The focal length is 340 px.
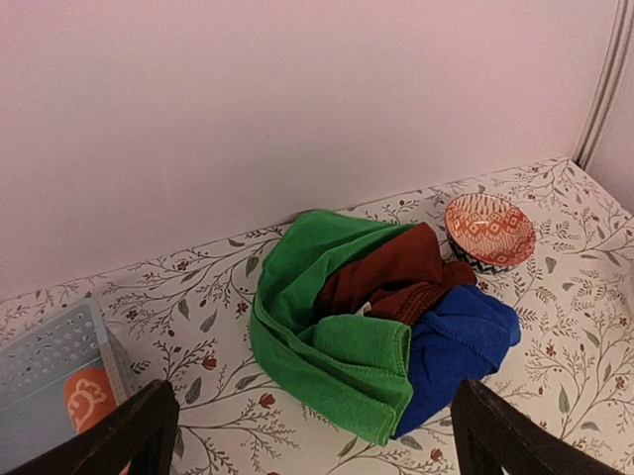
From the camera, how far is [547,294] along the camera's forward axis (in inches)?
13.52

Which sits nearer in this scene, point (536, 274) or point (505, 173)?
point (536, 274)

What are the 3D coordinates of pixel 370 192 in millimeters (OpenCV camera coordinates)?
(80, -58, 472)

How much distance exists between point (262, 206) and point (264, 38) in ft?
0.69

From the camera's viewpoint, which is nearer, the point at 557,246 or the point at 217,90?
the point at 217,90

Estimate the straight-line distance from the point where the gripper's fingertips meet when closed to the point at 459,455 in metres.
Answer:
0.05

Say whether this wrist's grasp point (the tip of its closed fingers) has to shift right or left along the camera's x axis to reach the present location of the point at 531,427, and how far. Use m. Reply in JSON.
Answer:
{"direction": "right", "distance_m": 0.052}

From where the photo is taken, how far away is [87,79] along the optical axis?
0.835ft

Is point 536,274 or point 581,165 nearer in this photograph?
point 536,274

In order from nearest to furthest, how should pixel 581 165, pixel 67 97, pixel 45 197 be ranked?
pixel 67 97
pixel 45 197
pixel 581 165

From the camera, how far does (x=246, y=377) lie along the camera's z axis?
309mm

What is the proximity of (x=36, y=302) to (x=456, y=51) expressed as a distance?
2.215 feet

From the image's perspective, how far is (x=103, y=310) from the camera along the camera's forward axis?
37.0 centimetres

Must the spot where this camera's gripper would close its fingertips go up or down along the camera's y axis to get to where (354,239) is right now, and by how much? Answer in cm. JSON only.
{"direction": "up", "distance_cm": 4.4}

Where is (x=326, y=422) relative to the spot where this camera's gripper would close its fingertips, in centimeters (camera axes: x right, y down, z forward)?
(1.1, 12.0, 18.0)

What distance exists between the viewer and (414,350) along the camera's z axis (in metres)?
0.25

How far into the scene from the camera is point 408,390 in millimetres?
215

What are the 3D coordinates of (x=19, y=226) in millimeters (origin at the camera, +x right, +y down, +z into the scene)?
(-380, -9, 321)

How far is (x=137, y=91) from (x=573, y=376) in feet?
1.77

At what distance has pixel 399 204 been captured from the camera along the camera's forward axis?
1.551 feet

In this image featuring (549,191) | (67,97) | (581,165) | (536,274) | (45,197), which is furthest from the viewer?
(581,165)

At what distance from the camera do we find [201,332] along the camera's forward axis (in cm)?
34.8

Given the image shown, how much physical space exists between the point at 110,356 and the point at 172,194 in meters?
0.20

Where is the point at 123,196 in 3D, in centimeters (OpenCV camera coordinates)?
(-22.5, -4.3, 35.4)

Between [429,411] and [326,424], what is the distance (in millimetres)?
97

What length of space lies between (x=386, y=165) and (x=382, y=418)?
329 mm

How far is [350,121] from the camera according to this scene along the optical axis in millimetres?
383
